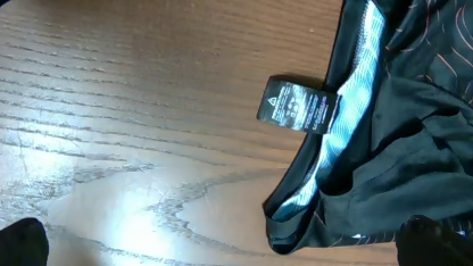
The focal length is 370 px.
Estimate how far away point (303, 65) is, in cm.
24.6
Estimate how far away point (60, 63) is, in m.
0.199
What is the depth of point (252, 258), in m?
0.280
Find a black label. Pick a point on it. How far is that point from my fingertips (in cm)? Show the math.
Where the fingertips would meet: pixel (219, 235), depth ≈ 9.5 cm
Black label: pixel (296, 105), depth ≈ 24.6 cm
Ahead = object depth − fingertip depth = 24.6 − 9.5 = 15.1 cm
Right of the fingertips ≈ 5.0 cm
Down from the fingertips ≈ -3.4 cm
Distance = √(ahead² + right² + down²) = √(15.1² + 5.0² + (-3.4)²) = 16.3 cm
